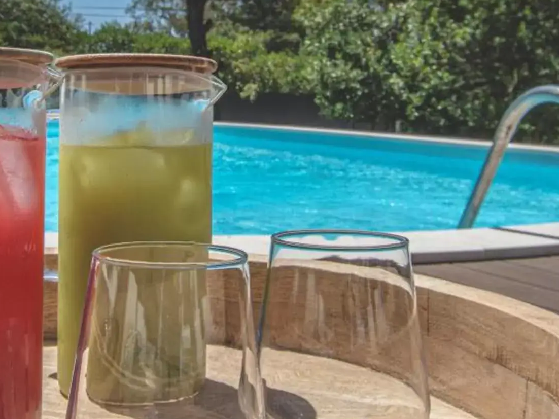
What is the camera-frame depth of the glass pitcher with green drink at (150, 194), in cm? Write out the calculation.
Edge pixels: (65, 56), (65, 396)
Actual size across the view: about 33.2 cm
Apparent size = 396 - 56 = 340 px
Focal length: about 830 px
Depth = focal length * actual size / apparent size = 830 * 33.2 / 340 = 81.0 cm
